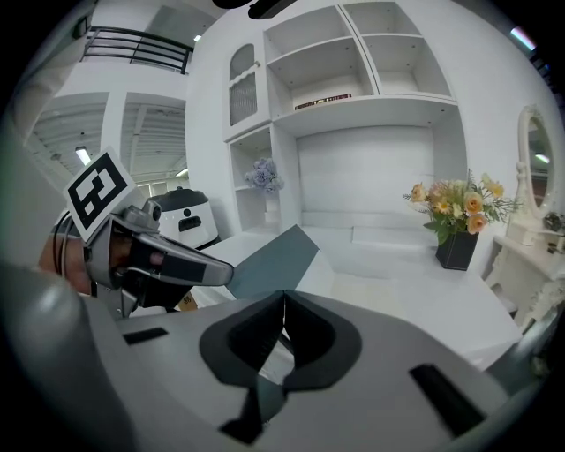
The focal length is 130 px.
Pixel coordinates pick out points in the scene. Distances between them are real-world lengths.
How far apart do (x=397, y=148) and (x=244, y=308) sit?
0.79 m

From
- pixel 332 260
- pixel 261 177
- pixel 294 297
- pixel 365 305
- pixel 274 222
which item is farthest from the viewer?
pixel 274 222

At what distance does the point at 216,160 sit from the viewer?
103.3 centimetres

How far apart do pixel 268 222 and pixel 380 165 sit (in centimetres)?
73.5

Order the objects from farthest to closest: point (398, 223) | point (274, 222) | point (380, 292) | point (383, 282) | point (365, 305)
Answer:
point (274, 222) → point (398, 223) → point (383, 282) → point (380, 292) → point (365, 305)

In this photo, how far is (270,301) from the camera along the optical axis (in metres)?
0.09

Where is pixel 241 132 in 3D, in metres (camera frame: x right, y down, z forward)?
(-0.210, -0.437, 0.541)

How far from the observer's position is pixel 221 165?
1.02 metres

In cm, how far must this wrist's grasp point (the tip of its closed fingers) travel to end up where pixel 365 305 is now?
21.7

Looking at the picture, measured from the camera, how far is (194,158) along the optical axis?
1.22 metres

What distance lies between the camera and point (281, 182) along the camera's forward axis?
47.4 centimetres

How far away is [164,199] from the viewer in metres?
0.67

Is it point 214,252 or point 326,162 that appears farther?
point 326,162

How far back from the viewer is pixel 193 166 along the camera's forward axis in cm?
125.9

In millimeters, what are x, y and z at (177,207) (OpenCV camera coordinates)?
(-706, -113, 723)

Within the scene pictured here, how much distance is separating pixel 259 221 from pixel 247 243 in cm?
30.1

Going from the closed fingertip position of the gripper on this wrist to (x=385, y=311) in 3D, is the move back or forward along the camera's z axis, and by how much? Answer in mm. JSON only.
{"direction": "forward", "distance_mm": 81}

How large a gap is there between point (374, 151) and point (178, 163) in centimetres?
521.3

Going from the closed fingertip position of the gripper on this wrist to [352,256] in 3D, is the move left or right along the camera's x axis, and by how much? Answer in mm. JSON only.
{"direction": "right", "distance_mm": 222}

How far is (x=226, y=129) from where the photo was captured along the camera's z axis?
0.57 m

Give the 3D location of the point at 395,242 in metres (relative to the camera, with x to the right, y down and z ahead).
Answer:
(0.415, 0.065, 0.419)

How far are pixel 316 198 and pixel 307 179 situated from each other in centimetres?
11.6

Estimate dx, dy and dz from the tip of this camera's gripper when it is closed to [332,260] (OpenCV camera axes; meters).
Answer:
(0.150, 0.057, 0.285)

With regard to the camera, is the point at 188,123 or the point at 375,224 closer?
the point at 375,224

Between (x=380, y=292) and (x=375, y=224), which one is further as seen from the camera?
(x=375, y=224)

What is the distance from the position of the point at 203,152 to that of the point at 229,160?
793 millimetres

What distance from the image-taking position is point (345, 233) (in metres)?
0.60
